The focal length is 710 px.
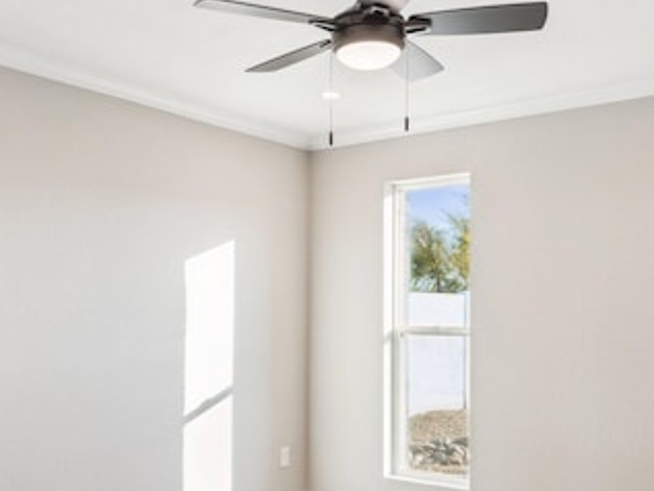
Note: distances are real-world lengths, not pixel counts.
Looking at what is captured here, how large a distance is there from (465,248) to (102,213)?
2.27 metres

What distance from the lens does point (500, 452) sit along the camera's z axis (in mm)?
4249

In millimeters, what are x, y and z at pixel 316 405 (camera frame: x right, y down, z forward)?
(-73, 1166, 5119)

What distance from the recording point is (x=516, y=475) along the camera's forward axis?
4172 millimetres

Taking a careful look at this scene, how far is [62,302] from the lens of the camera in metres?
3.66

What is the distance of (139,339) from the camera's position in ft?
13.2

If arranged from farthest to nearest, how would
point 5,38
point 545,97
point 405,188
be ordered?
point 405,188 > point 545,97 > point 5,38

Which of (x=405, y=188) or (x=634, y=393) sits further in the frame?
(x=405, y=188)

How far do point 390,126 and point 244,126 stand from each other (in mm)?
971

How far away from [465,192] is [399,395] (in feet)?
4.76

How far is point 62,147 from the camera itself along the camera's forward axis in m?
3.74

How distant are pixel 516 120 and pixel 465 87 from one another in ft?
1.64

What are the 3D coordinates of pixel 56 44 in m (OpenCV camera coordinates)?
(-1.27, -0.94, 3.46)

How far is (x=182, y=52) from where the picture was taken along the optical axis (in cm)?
353

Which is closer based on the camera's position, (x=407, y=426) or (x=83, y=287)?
(x=83, y=287)

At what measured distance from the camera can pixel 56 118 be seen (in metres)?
3.72

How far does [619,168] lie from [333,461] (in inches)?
107

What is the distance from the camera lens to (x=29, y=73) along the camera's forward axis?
3.61 m

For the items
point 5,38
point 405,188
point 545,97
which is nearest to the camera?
point 5,38

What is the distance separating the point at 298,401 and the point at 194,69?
96.8 inches

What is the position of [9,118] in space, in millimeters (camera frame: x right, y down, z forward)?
(-1530, -604, 3524)

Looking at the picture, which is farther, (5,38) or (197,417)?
(197,417)

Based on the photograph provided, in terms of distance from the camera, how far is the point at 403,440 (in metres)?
4.85
